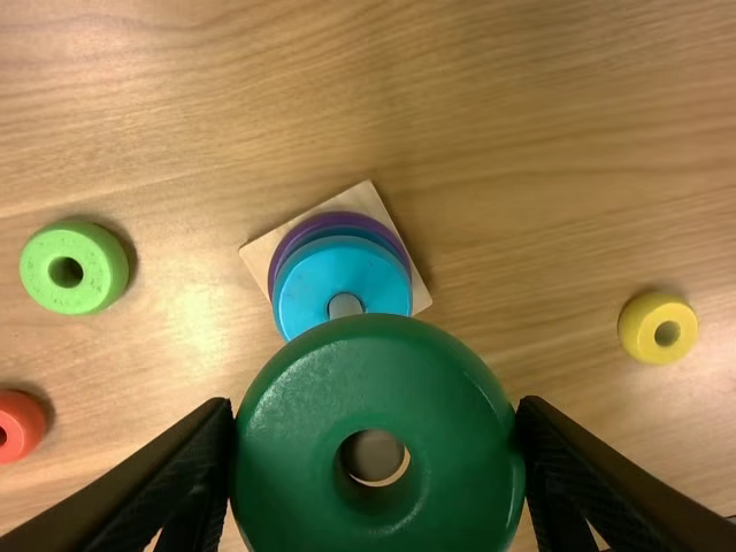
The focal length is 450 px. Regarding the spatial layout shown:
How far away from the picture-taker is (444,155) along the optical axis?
0.880 feet

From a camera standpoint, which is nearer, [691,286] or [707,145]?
[707,145]

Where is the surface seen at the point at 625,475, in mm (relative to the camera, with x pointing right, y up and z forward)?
(35, -28, 61)

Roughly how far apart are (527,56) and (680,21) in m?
0.10

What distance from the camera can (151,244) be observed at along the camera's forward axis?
261 millimetres

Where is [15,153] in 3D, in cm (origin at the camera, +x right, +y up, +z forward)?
(-19.4, 6.5, 24.2)

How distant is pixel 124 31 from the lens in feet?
0.77

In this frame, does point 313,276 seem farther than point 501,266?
No

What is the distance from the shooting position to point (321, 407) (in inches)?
3.12

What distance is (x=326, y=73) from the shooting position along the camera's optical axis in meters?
0.25

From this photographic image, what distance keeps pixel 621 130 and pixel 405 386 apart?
0.27 metres

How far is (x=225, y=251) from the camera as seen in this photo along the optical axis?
26.7cm

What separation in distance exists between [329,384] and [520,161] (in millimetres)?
235

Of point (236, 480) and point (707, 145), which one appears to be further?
point (707, 145)

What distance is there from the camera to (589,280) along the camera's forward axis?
29.8 cm

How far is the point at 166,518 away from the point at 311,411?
0.03 m

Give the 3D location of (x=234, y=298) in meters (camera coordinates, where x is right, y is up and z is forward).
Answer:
(-0.084, -0.015, 0.274)

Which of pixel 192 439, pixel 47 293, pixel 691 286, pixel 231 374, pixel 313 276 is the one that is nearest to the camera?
pixel 192 439

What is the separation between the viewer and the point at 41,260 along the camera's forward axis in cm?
23.8

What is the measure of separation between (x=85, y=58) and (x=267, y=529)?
259 millimetres

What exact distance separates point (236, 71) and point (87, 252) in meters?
0.13

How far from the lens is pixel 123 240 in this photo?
259 millimetres

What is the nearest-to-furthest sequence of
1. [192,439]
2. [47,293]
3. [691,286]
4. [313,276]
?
[192,439]
[313,276]
[47,293]
[691,286]
